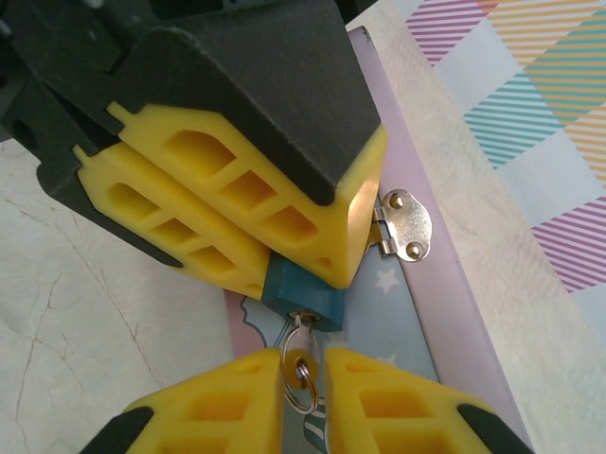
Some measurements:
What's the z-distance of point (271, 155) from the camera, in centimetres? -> 6.1
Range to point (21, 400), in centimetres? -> 14.8
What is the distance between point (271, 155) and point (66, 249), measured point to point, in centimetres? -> 16.3
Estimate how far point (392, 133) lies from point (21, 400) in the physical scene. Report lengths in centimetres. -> 17.6
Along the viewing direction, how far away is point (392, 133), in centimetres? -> 12.4
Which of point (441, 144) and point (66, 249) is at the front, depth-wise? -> point (66, 249)
